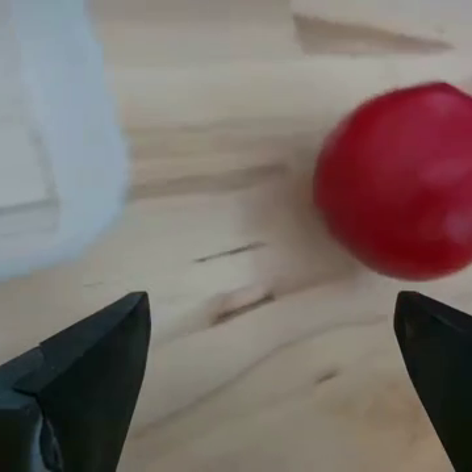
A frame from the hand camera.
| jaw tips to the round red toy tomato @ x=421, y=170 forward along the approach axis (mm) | 31 |
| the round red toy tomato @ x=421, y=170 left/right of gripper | right |
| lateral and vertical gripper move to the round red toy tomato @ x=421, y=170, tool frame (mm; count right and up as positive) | [46, 32] |
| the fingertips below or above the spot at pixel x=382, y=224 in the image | below |
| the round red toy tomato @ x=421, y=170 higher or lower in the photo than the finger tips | higher |
